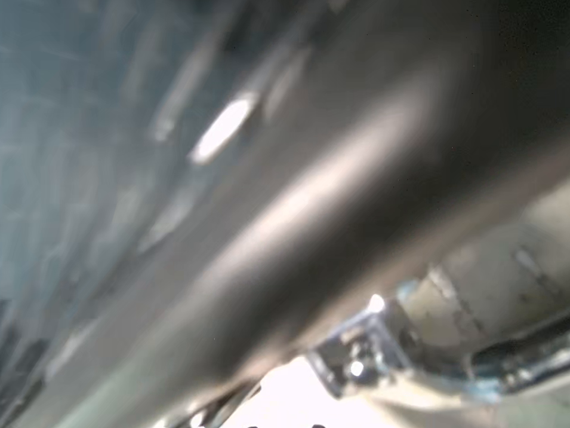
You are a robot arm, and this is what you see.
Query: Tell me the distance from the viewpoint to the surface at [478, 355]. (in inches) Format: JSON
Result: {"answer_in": 3.5}
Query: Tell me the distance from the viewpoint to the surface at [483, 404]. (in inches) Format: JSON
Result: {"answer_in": 3.6}
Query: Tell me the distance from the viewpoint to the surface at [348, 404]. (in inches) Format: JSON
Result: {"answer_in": 4.5}
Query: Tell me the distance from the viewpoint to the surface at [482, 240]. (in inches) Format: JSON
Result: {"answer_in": 3.3}
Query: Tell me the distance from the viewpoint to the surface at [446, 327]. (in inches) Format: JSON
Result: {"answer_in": 3.7}
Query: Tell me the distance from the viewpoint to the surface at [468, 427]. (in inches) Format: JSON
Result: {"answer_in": 3.8}
